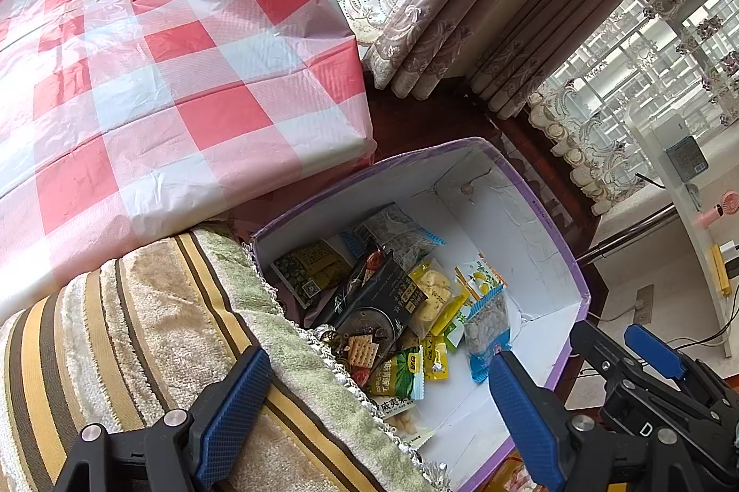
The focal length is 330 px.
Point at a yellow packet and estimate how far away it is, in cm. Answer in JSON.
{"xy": [436, 366], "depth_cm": 33.2}
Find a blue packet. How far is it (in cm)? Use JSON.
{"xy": [486, 328], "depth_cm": 34.8}
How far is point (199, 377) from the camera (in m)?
0.092
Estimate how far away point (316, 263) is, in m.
0.298
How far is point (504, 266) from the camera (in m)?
0.425
